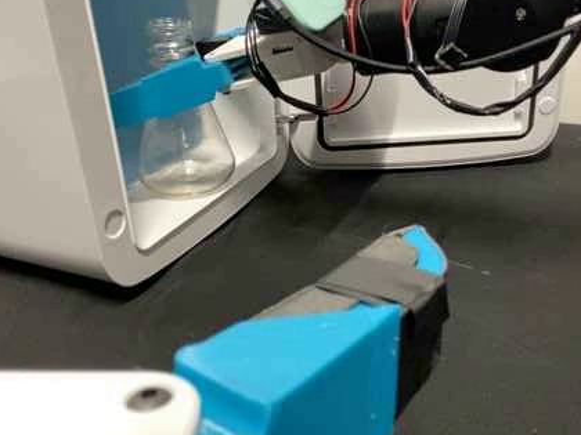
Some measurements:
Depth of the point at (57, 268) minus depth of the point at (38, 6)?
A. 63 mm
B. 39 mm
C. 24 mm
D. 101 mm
D
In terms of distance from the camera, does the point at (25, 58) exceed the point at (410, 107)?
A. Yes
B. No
B
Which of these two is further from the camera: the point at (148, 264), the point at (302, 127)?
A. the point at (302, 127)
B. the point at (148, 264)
A
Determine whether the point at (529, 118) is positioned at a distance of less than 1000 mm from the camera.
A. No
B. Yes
B
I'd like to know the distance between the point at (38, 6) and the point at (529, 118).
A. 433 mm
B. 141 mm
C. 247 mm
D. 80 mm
A
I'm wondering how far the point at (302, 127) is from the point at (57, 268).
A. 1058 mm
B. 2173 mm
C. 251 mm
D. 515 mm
C
